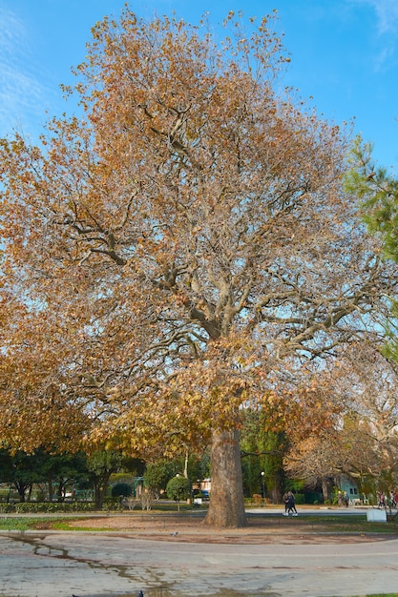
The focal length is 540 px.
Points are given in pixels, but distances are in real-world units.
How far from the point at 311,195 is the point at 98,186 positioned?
7284mm

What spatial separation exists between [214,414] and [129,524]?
902 centimetres

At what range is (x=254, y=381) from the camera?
1265cm

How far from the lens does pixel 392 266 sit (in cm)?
1670

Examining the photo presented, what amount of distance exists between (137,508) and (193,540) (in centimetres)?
2573

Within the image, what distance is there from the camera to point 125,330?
1518 centimetres

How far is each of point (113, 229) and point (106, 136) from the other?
384cm

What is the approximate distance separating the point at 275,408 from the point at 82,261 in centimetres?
681

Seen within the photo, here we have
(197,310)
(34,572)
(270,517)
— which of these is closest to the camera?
(34,572)

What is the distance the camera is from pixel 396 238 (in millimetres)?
8664

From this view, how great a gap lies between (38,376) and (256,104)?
38.6ft

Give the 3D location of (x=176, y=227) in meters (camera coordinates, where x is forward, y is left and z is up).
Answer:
(16.67, 0.71, 2.20)

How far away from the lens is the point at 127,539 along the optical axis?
1469 cm

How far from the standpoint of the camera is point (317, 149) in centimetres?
1956

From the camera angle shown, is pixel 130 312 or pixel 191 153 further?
pixel 191 153

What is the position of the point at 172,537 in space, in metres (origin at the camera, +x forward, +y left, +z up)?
(15.22, 0.75, -6.75)

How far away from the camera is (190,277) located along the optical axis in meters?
17.3

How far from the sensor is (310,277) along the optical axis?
15.3 metres

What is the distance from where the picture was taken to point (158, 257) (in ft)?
49.0

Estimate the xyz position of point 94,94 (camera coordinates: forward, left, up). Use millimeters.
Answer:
(18656, 3634, 7054)

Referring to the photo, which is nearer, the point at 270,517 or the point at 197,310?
the point at 197,310

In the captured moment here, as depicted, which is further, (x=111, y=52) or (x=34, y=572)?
(x=111, y=52)

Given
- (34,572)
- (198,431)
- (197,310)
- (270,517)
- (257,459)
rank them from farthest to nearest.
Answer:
(257,459), (270,517), (197,310), (198,431), (34,572)
